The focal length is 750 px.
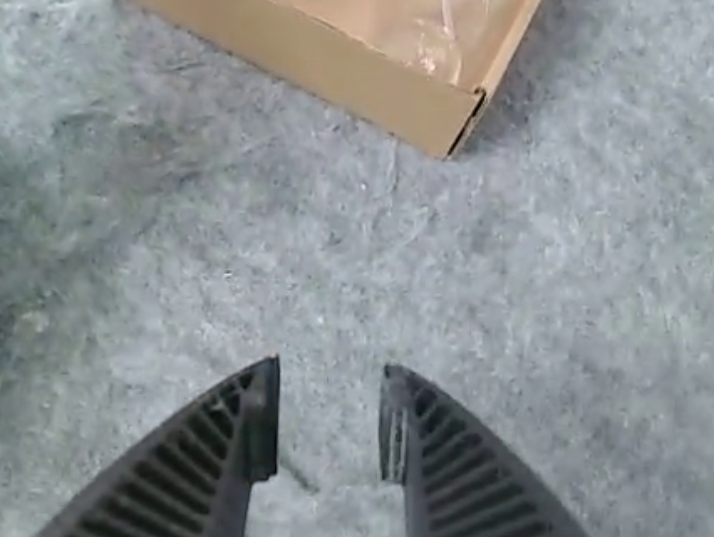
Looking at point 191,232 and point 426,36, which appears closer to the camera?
point 191,232

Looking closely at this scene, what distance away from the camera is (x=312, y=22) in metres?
0.24

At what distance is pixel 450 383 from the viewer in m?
0.27

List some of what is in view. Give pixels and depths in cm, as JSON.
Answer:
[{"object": "box", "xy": [297, 47], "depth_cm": 26.1}]

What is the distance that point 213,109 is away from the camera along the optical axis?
0.28 metres

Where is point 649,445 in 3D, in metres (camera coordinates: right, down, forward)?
(0.104, 0.063, 0.269)

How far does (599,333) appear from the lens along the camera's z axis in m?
0.28

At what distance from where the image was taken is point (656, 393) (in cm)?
27.4

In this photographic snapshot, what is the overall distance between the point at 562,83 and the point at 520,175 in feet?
0.15

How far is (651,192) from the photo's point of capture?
0.29m

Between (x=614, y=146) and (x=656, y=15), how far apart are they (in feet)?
0.22

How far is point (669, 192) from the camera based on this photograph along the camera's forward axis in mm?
295

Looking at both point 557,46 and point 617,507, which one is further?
point 557,46

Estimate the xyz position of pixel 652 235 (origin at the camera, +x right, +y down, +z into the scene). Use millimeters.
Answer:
(113, -13, 289)

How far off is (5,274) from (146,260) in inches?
1.81

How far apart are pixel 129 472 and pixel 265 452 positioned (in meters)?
0.03

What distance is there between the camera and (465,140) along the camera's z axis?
0.27 meters

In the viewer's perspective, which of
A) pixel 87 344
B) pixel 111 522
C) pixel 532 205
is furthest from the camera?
pixel 532 205
